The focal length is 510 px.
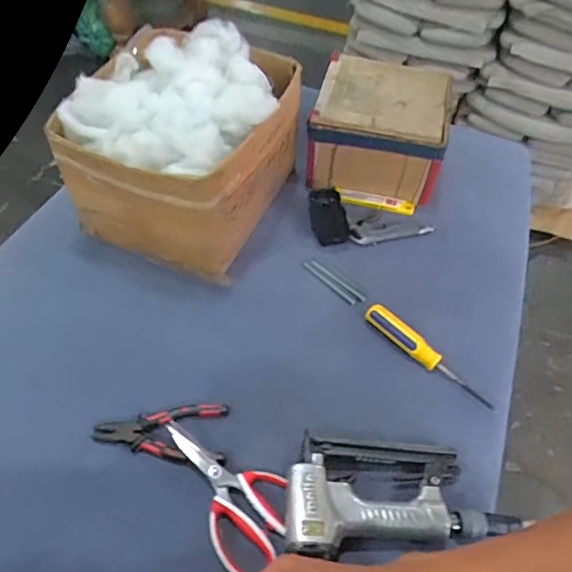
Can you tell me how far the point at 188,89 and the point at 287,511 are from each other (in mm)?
522

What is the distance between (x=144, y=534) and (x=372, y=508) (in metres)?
0.24

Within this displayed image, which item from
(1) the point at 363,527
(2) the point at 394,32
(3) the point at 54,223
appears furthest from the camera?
(2) the point at 394,32

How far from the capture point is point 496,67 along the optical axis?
1598mm

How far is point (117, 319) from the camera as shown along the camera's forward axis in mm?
713

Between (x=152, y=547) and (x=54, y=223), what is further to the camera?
(x=54, y=223)

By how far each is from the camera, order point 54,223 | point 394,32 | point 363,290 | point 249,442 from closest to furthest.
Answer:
point 249,442 < point 363,290 < point 54,223 < point 394,32

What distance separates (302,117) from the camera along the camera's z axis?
1.01m

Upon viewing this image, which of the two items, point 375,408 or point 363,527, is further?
point 375,408

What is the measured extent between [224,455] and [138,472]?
0.320 ft

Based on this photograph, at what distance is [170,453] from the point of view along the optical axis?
23.15 inches

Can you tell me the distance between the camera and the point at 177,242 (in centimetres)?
71.2

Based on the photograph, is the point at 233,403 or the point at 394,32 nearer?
the point at 233,403

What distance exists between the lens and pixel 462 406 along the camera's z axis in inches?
25.30

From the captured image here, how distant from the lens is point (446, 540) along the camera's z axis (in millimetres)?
540

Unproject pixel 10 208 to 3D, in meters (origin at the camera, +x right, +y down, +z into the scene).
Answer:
(-1.032, -0.289, 1.927)

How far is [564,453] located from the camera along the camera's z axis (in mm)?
1371

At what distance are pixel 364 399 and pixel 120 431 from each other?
297mm

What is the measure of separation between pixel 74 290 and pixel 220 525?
39.9 centimetres

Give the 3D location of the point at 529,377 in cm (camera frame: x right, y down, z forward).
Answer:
(71.4, 27.0, 150.9)

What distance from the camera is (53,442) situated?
612mm

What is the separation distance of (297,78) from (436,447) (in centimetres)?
54.4

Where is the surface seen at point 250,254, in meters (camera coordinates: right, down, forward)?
(-0.053, -0.048, 0.776)
